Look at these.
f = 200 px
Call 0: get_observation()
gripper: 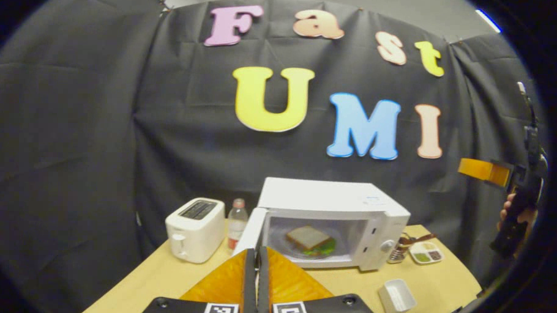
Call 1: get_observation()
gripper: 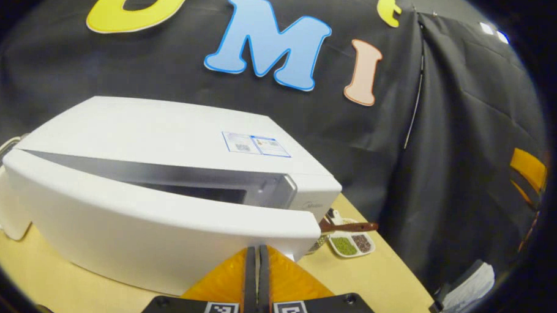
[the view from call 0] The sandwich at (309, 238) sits 62.0cm from the camera.
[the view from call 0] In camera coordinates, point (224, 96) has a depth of 80.7cm.
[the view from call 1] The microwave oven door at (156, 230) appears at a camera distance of 10.5cm.
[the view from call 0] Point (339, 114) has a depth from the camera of 83.4cm.
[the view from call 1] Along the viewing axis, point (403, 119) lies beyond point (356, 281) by 40.9cm.
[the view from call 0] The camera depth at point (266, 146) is 83.5cm.
